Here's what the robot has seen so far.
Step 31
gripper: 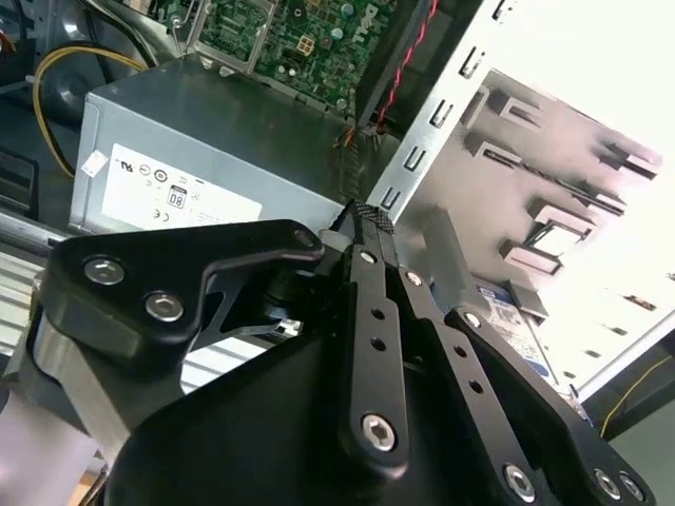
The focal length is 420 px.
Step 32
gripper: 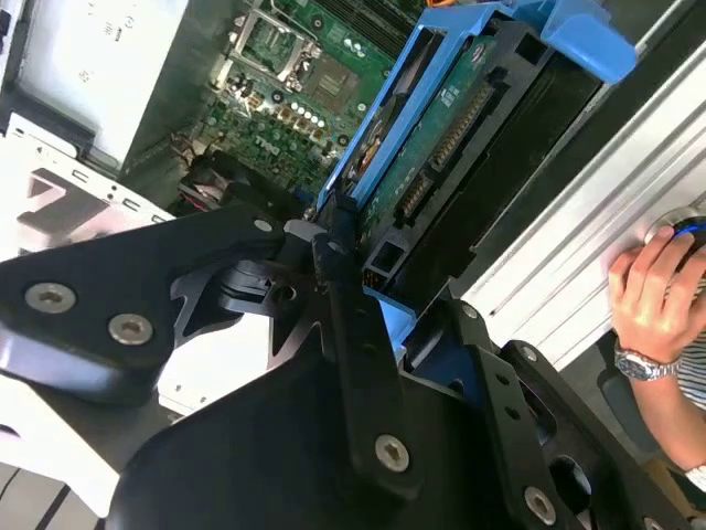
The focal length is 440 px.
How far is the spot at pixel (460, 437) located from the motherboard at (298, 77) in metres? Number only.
0.388
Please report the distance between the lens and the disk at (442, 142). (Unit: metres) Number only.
0.113
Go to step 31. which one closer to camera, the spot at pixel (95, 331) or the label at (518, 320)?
spot at pixel (95, 331)
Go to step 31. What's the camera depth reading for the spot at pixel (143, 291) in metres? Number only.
0.075
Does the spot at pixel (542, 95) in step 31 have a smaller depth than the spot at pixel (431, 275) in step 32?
No
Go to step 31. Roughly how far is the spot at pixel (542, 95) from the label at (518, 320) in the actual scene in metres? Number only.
0.192
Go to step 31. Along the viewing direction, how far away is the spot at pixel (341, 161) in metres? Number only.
0.258
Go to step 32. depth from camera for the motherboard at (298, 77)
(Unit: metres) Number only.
0.405
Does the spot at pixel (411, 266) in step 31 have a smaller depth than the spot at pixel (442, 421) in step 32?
No
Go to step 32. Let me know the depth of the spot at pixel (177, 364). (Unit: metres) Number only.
0.614
